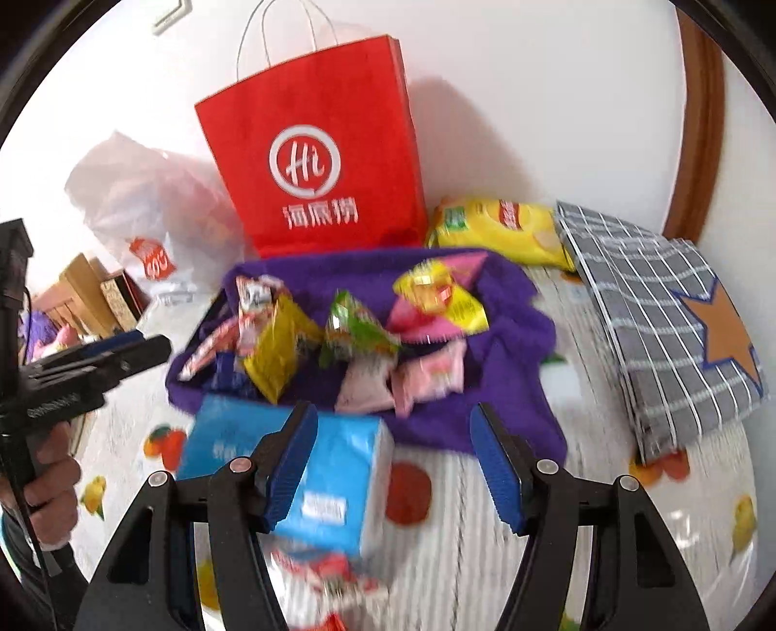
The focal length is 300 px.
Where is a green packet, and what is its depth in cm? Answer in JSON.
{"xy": [357, 328], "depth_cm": 22.7}
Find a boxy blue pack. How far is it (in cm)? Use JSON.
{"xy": [335, 466], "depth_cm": 16.0}
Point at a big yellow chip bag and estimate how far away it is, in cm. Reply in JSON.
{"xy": [500, 233], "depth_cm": 32.5}
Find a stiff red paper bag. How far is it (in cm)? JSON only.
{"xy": [315, 146], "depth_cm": 25.1}
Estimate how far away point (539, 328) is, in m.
0.223
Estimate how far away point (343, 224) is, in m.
0.321
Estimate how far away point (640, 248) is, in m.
0.306
